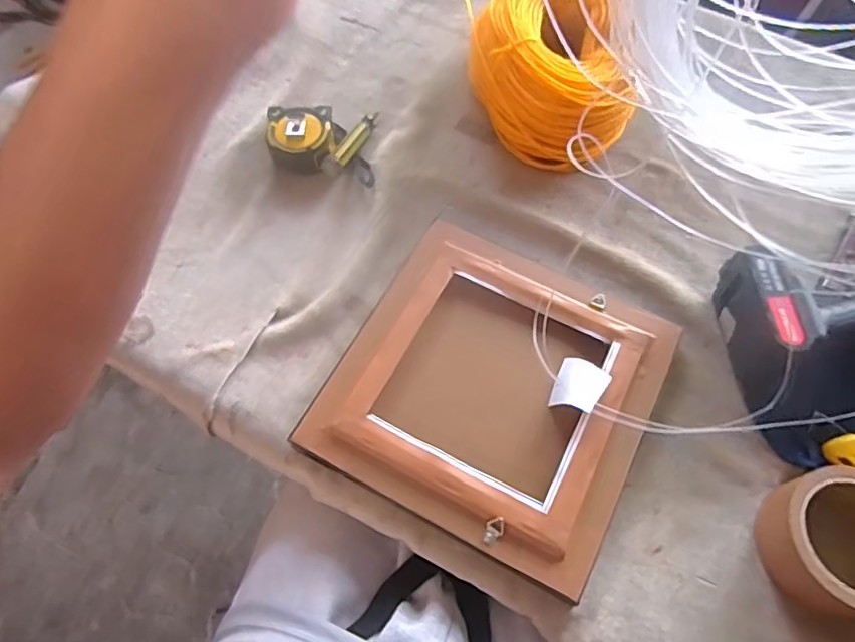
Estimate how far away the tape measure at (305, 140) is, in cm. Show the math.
Edges: (265, 134), (346, 133)
True span ≈ 8.3 cm
Span in the image = √((346 − 265)² + (134 − 133)²) = 81 px
Focal length ≈ 590 px
Depth = focal length × true span ÷ span in the image = 590 × 8.3 ÷ 81 = 60.5 cm
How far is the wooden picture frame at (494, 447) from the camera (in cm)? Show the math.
Edges: (365, 321), (630, 467)
True span ≈ 25.5 cm
Span in the image = √((630 − 365)² + (467 − 321)²) = 303 px
Depth = focal length × true span ÷ span in the image = 590 × 25.5 ÷ 303 = 49.7 cm
